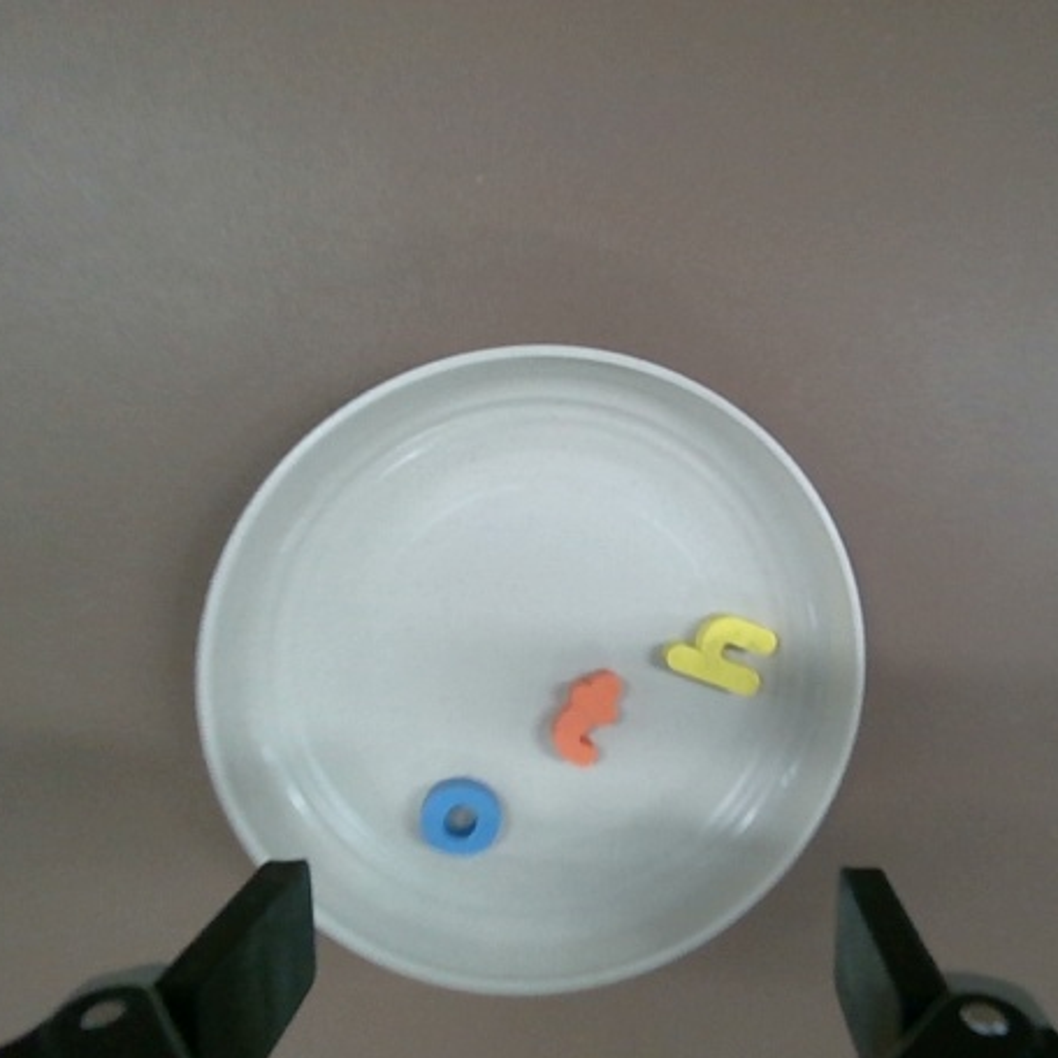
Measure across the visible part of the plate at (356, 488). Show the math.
Physical size ~ 19.9 cm
Edge pixels: (308, 437), (757, 900)
Size in pixels = sqrt((757 - 308)**2 + (900 - 437)**2) = 645 px
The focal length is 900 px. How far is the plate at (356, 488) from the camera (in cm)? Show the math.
Depth = focal length * physical size / size in pixels = 900 * 19.9 / 645 = 27.8 cm
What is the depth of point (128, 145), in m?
0.254
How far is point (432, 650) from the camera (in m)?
0.283
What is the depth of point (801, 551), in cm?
28.7
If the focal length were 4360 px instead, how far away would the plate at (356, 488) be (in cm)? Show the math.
Depth = focal length * physical size / size in pixels = 4360 * 19.9 / 645 = 134.5 cm
